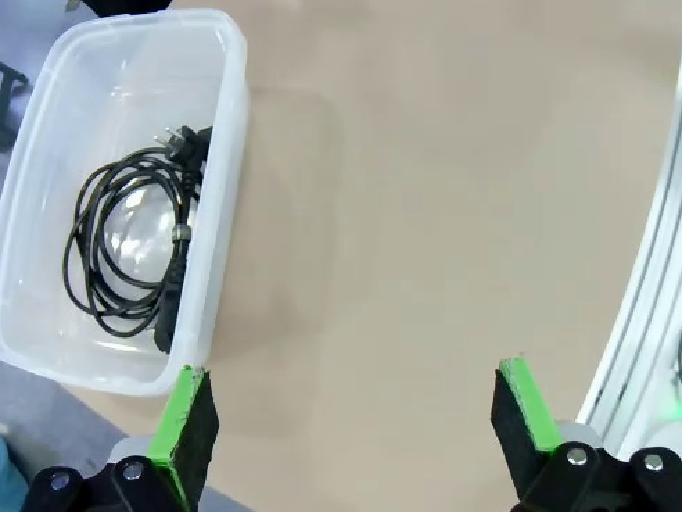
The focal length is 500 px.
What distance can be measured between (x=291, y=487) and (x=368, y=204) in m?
0.28

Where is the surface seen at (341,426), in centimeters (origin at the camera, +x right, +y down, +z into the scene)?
(0.0, 15.4, 43.8)

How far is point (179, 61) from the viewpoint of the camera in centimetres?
46.4

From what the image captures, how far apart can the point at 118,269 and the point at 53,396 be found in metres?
1.24

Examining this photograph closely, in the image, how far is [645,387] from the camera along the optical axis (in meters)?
0.55

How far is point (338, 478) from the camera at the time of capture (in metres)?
0.43

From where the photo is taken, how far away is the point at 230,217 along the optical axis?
468mm

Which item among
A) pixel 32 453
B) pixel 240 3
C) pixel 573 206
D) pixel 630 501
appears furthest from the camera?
pixel 32 453

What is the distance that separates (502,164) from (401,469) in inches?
11.99

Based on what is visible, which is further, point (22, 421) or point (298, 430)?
point (22, 421)

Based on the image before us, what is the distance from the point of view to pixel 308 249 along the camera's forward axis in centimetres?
47.2

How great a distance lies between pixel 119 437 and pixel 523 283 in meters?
1.33

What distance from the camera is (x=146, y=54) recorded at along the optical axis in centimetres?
45.3

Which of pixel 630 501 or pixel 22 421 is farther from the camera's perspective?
pixel 22 421

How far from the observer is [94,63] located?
45.2cm

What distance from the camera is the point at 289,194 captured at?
0.48m

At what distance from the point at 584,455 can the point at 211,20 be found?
432 mm

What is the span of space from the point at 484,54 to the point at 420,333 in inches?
11.85

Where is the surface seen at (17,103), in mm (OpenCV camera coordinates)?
(-1261, -583, 1606)

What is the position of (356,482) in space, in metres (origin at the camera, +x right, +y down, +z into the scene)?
(0.014, 0.206, 0.427)

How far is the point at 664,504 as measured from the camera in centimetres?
7.4

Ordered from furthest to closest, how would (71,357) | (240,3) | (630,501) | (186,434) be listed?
(240,3), (71,357), (186,434), (630,501)
